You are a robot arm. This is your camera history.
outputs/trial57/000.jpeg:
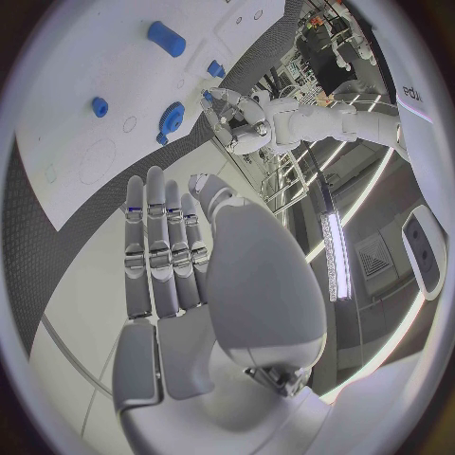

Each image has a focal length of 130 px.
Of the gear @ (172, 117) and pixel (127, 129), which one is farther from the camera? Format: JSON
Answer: {"result": "gear @ (172, 117)"}
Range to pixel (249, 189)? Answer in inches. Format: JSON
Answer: {"result_in": 46}
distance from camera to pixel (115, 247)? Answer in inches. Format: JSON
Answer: {"result_in": 20}
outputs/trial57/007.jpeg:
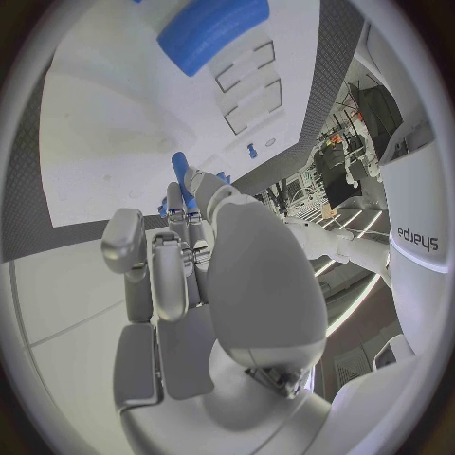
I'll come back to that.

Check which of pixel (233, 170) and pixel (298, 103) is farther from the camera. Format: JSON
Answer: {"result": "pixel (233, 170)"}
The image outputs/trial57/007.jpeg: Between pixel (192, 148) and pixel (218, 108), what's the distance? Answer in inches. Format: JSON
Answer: {"result_in": 2}
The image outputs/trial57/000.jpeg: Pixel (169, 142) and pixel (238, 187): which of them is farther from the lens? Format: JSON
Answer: {"result": "pixel (238, 187)"}
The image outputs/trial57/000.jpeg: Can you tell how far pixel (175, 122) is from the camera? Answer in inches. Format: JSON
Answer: {"result_in": 8}
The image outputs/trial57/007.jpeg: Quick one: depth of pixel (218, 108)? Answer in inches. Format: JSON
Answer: {"result_in": 5}
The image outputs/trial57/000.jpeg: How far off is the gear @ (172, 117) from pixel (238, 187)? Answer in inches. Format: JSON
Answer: {"result_in": 38}
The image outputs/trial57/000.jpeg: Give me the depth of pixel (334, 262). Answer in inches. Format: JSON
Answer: {"result_in": 17}
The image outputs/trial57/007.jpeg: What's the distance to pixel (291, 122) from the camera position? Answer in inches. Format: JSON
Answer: {"result_in": 7}
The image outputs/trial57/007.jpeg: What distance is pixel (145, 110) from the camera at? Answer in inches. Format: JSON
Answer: {"result_in": 3}
